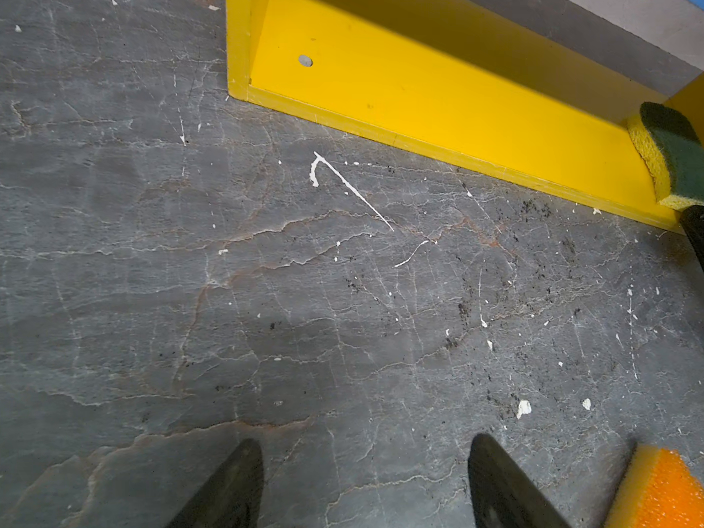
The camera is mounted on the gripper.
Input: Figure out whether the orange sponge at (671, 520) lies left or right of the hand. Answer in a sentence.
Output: Relative to the gripper, the orange sponge at (671, 520) is on the right.
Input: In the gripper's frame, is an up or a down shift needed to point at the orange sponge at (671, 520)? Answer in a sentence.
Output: In the gripper's own frame, pointing straight at the orange sponge at (671, 520) requires the gripper to move down.
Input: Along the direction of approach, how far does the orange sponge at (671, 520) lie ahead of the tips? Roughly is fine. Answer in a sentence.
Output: The along-axis distance from the fingertips to the orange sponge at (671, 520) works out to 4 centimetres.
